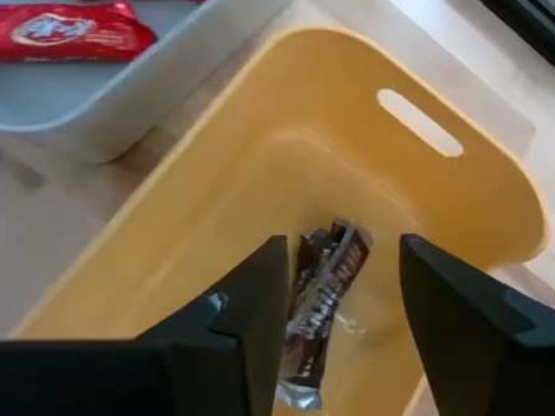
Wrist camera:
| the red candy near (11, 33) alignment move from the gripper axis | Left by 15.5 cm and up by 5.7 cm |
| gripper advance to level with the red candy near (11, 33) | 10.9 cm |
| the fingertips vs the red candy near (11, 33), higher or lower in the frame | Lower |
